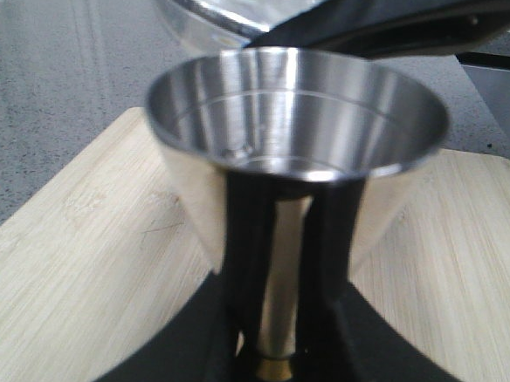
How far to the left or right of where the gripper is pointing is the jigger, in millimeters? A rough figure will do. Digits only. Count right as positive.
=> +4
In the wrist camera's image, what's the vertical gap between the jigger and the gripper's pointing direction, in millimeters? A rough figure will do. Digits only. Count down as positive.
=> -42
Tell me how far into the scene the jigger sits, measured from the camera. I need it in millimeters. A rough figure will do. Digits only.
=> 91
